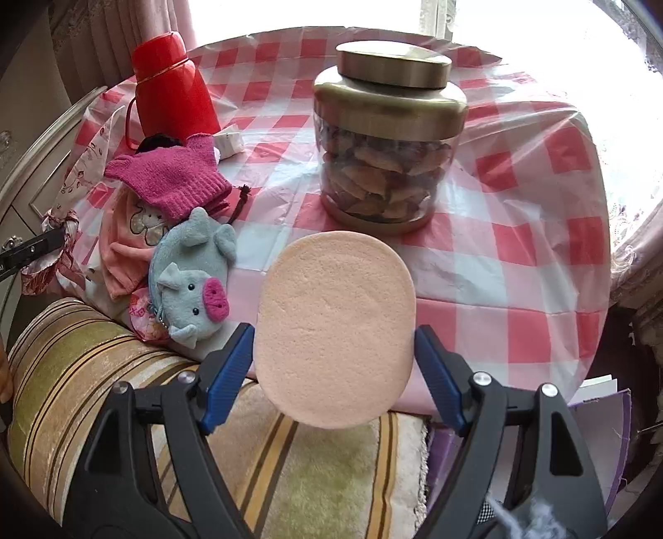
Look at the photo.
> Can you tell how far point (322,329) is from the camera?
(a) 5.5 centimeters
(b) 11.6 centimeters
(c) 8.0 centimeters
(b) 11.6 centimeters
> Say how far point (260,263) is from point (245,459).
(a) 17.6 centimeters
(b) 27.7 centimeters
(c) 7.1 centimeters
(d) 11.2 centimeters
(a) 17.6 centimeters
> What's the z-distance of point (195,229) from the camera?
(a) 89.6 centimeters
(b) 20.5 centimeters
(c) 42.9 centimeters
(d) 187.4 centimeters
(b) 20.5 centimeters
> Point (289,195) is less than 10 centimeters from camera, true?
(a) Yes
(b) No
(b) No
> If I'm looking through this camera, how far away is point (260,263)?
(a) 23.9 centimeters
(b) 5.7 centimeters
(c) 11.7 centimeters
(a) 23.9 centimeters
